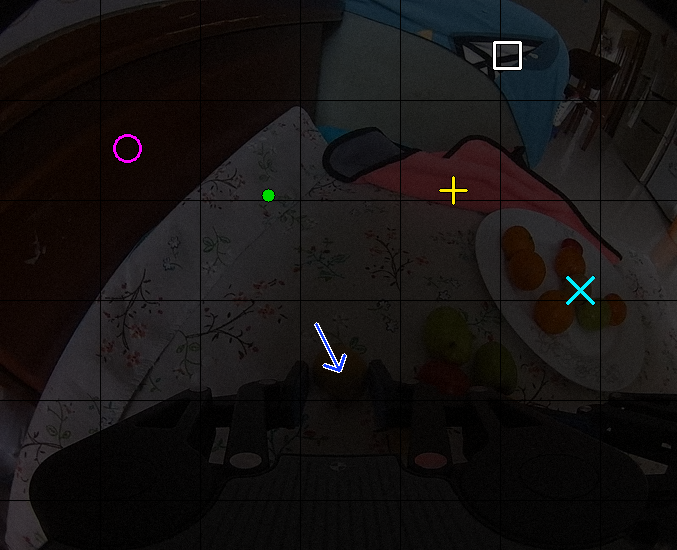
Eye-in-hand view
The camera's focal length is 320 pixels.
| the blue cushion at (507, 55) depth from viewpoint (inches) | 10 |
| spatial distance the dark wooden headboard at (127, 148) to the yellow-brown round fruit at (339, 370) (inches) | 7 |
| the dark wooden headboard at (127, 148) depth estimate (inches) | 6 |
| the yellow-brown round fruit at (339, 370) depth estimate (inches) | 6 |
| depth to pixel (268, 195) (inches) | 10 |
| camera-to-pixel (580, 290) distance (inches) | 8 |
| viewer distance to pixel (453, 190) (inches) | 11 |
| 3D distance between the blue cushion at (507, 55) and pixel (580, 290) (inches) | 11 |
